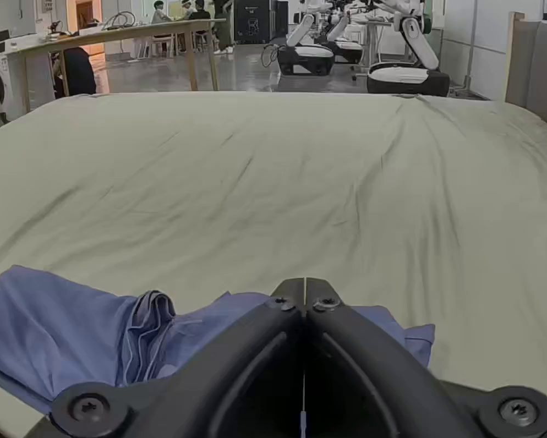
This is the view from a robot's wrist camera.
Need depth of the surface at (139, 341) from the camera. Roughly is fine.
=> ~24 centimeters
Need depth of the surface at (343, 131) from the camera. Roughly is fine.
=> ~70 centimeters
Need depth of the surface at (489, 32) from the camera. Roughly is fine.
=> ~214 centimeters
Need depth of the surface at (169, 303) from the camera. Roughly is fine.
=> ~26 centimeters
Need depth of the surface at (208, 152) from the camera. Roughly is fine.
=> ~63 centimeters
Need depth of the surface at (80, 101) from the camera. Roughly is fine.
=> ~111 centimeters
